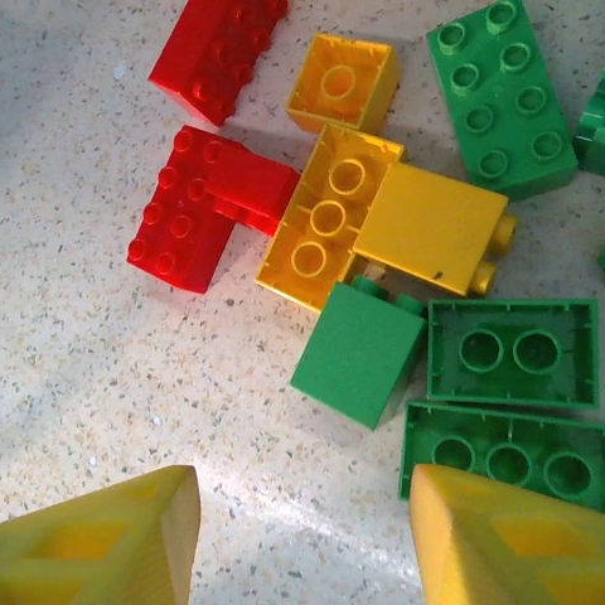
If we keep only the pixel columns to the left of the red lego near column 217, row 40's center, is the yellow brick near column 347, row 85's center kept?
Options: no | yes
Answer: no
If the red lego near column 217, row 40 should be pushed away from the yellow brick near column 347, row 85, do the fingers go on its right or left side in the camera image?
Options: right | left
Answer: right
